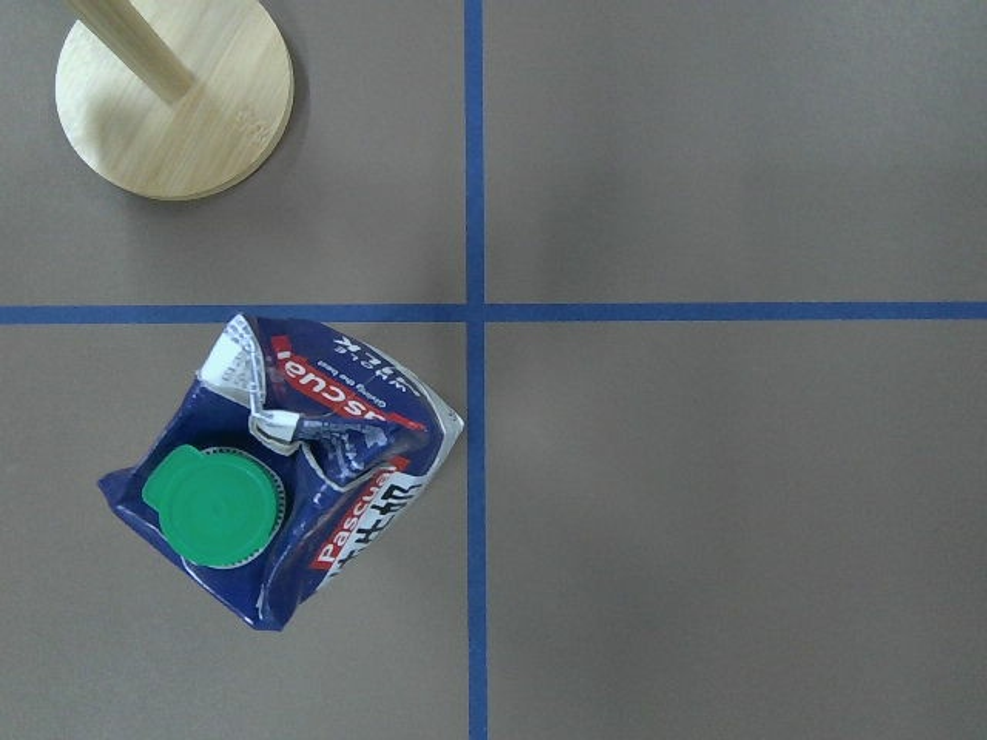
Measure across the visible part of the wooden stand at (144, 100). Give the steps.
Actual span ~ 12.9 cm
Endpoints: (56, 100), (292, 100)
Span in the image = 292 - 56 = 236 px
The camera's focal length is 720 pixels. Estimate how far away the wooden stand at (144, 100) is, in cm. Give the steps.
Distance = focal length * actual span / span in the image = 720 * 12.9 / 236 = 39.4 cm
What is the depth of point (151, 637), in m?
0.389
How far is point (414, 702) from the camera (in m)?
0.390
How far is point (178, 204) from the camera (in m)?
0.399
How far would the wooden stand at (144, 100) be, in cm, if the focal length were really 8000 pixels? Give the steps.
Distance = focal length * actual span / span in the image = 8000 * 12.9 / 236 = 437.3 cm
